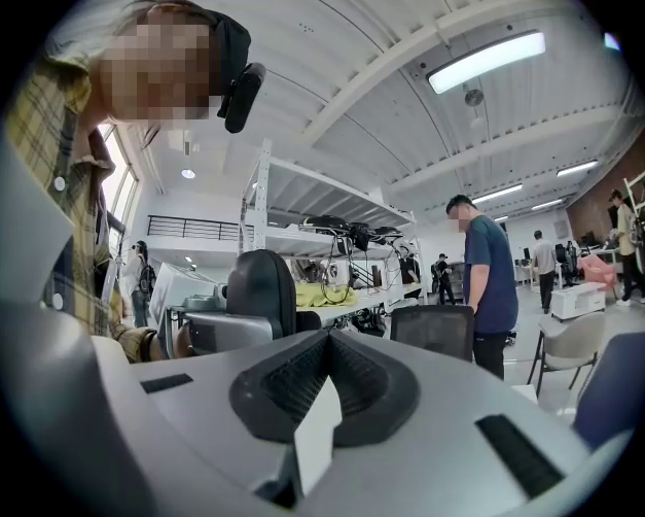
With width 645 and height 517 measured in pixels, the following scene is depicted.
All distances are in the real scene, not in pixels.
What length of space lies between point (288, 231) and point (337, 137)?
1944 mm

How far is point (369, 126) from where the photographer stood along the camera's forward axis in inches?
64.40

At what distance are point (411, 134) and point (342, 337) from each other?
2.782m

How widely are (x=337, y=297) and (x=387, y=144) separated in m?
2.423

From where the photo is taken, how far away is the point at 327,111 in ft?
4.349

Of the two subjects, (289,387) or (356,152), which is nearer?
(289,387)

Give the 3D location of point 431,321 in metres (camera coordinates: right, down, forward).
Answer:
(0.657, 0.388, 0.782)

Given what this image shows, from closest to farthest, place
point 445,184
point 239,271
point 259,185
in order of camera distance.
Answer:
point 239,271 → point 259,185 → point 445,184

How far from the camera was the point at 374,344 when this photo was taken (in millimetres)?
81

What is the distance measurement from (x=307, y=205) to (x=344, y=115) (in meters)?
1.370

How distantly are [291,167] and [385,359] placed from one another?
3.274ft

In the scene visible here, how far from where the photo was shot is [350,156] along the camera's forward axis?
7.285ft

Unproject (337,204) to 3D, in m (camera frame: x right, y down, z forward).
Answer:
(0.139, -0.490, 1.352)

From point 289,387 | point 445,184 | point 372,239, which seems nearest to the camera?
point 289,387

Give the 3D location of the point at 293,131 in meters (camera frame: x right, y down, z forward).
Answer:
(-0.392, -1.668, 1.677)

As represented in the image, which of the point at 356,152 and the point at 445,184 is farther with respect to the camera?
the point at 445,184

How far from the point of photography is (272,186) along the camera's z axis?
0.978 m

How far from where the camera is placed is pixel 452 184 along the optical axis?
280.2 cm

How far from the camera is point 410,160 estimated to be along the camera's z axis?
2254mm

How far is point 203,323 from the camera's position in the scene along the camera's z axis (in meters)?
0.091

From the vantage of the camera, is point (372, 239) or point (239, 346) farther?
point (372, 239)

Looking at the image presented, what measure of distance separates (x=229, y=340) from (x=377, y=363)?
0.086 metres

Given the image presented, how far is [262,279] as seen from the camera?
12.2cm
